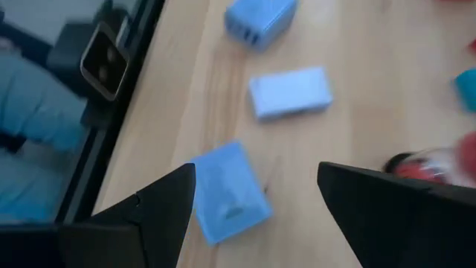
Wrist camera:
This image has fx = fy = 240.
| end effector tip to the light-blue multi-port charger distance | 155 millimetres. |
| claw alignment to the white flat block | 33 millimetres to the right, 17 millimetres up. |
| range to the light-blue plug adapter from gripper tips | 54 millimetres. |
| camera-to-white flat block distance | 195 millimetres. |
